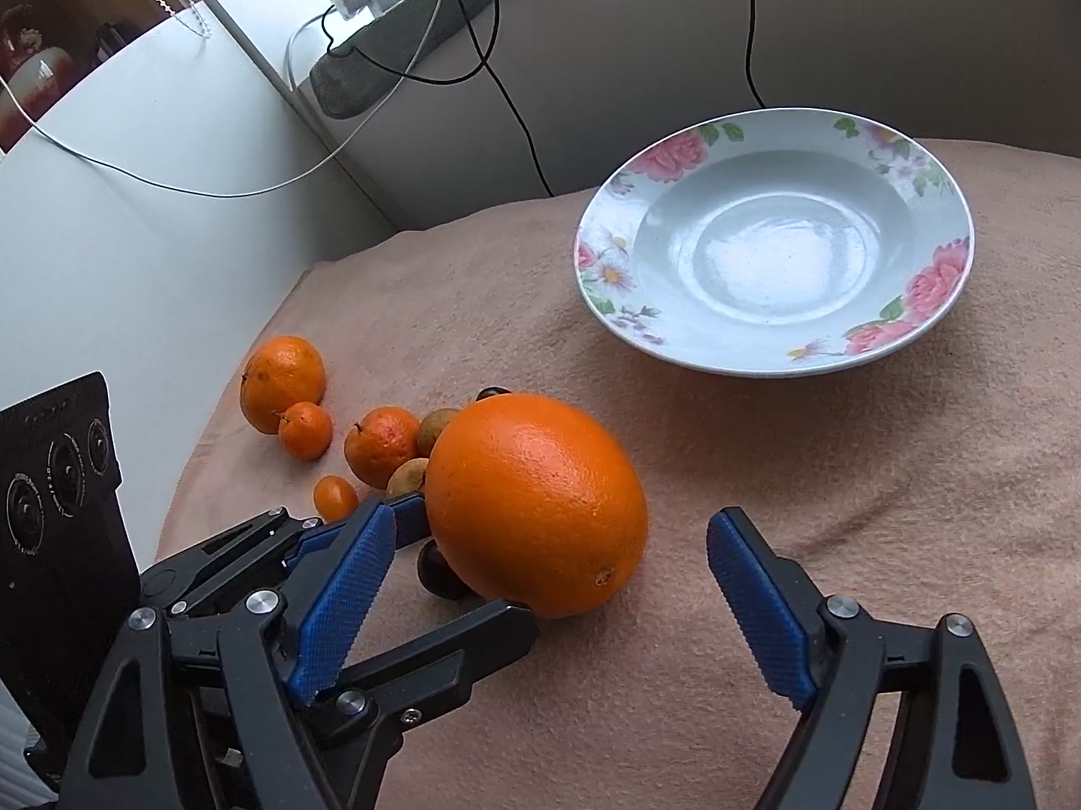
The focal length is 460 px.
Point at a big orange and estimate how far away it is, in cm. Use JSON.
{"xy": [537, 506], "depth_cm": 11.1}
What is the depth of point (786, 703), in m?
0.093
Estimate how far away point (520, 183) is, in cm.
46.4
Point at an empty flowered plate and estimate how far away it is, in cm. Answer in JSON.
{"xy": [881, 146], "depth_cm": 15.4}
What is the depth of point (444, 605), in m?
0.164
